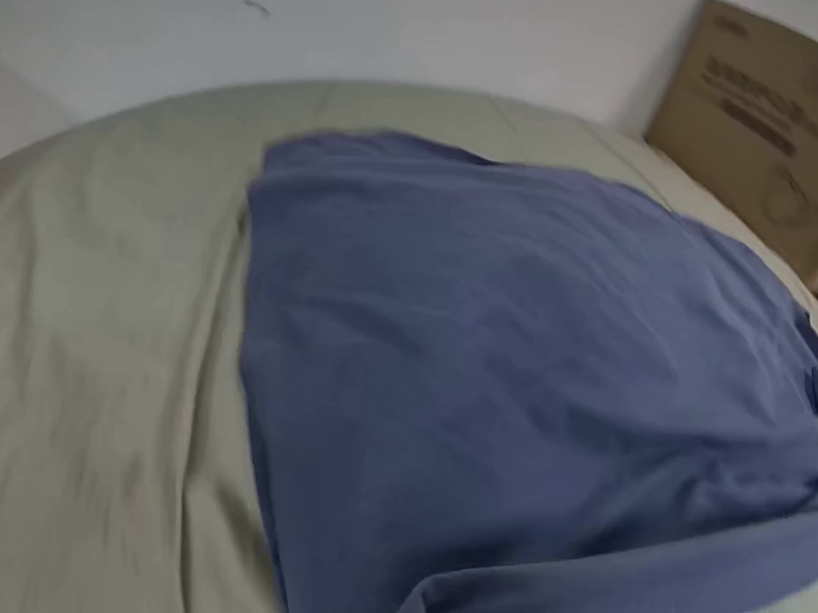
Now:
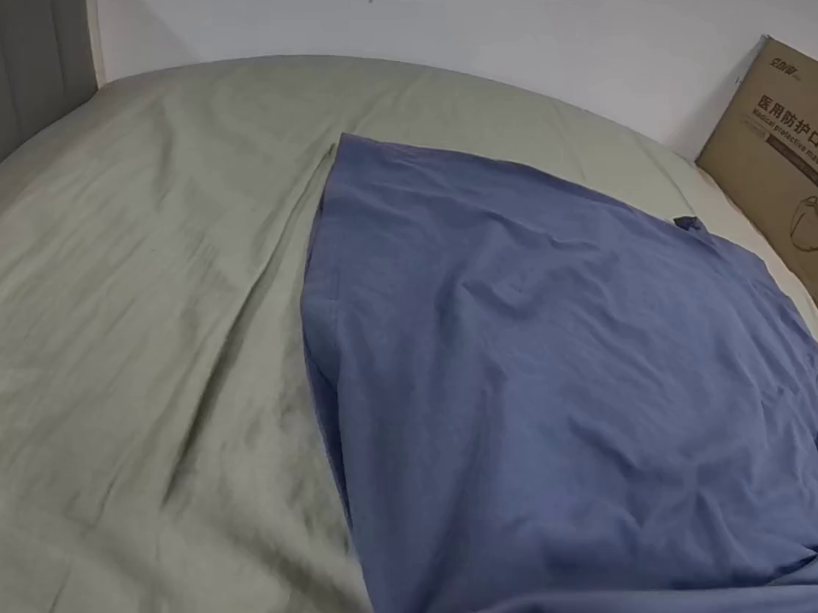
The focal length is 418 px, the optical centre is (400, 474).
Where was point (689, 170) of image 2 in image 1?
[640, 148]
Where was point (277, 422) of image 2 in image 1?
out of view
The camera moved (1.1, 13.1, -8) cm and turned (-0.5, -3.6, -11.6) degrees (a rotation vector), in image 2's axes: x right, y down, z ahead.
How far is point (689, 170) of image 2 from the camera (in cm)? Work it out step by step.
Match in image 1: (640, 148)
Lens distortion: too large to triangulate
Depth by eye ~ 64.3 cm
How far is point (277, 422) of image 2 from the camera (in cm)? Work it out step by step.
Match in image 1: out of view, so can't triangulate
Depth by eye ~ 19.5 cm
